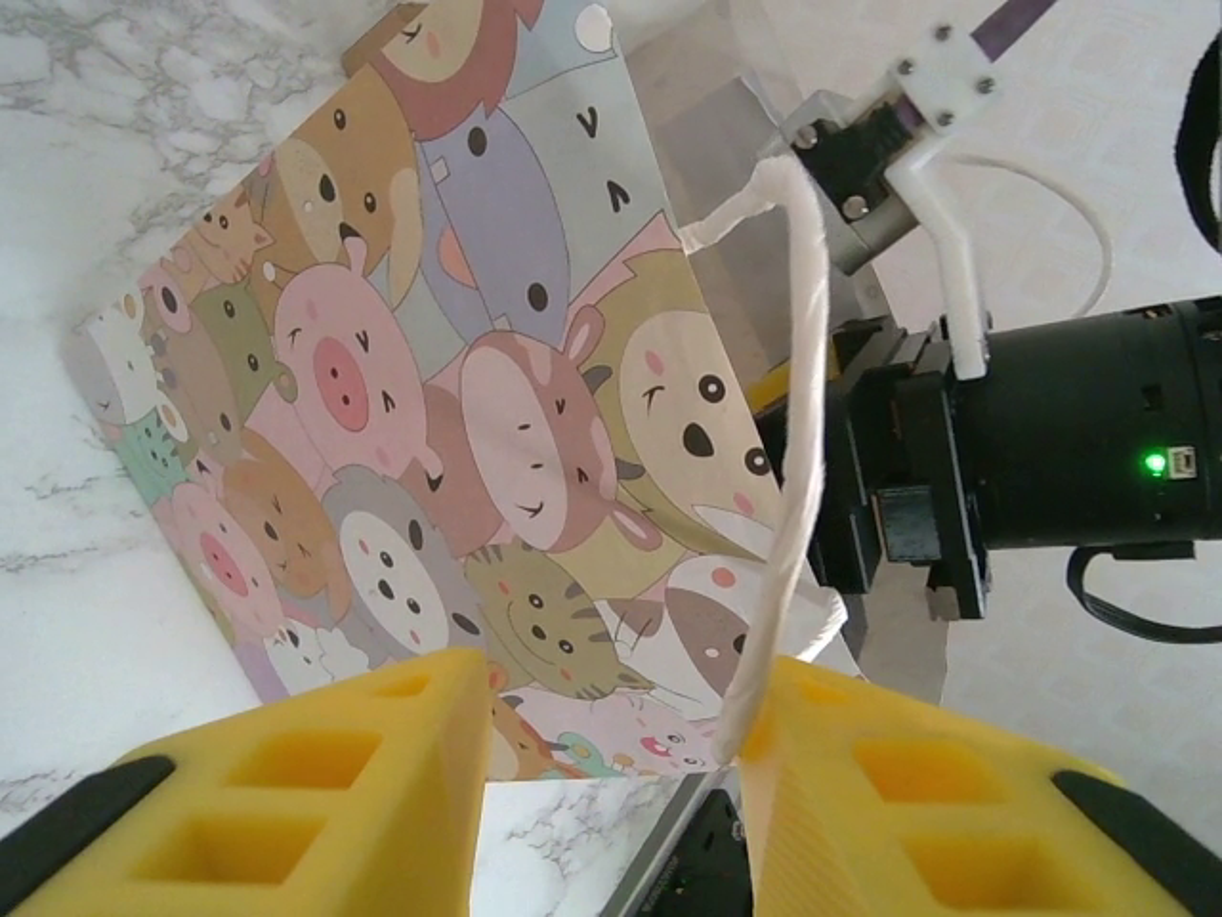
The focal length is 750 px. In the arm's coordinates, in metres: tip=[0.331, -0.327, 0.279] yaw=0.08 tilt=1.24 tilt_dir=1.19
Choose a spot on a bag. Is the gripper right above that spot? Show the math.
Bag: pixel (480, 383)
Where the gripper would land: (616, 688)
Error right in the picture: about 0.020 m (measured in the arm's xy plane; from this camera angle, the point appears left of the landing spot)
Error up in the picture: about 0.081 m
Picture right, in the arm's axes = (cos(yaw), sin(yaw)) = (cos(0.08), sin(0.08)) = (0.997, 0.080)
Picture up, in the arm's axes = (-sin(yaw), cos(yaw)) = (-0.080, 0.997)
Move = error right * picture right + error up * picture up = 0.020 * (0.997, 0.080) + 0.081 * (-0.080, 0.997) = (0.013, 0.082) m
New position = tip + move = (0.331, -0.327) + (0.013, 0.082) = (0.344, -0.245) m
Length of the move = sqrt(0.013^2 + 0.082^2) = 0.083 m
Lined up (within 0.02 m)? 0.083 >= 0.02, so no
